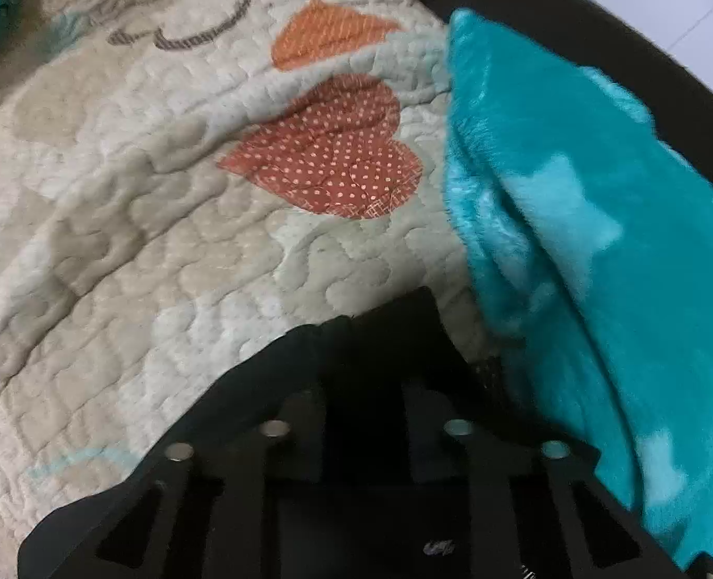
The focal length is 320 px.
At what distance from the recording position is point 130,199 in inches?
4.41

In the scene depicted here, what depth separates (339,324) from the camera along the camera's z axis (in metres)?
0.14

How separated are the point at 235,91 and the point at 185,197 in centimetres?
5.6

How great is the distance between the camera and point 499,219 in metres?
0.13

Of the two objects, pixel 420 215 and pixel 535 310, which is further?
pixel 420 215

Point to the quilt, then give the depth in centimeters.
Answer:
[170,224], 12.7 centimeters

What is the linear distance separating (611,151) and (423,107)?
0.389ft

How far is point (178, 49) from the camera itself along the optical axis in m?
0.14

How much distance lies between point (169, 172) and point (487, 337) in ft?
0.58

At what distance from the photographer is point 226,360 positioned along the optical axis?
5.15 inches

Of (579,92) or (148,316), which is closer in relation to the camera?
(579,92)

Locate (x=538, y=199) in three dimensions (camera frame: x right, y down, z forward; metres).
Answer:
(0.065, -0.032, 0.098)

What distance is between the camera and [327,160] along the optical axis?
0.482 ft

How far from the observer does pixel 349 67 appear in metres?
0.14

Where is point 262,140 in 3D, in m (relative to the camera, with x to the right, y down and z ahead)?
(-0.045, -0.070, 0.136)

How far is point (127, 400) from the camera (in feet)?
0.38

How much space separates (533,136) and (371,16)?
0.18 metres

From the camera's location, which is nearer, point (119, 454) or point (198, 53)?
point (119, 454)
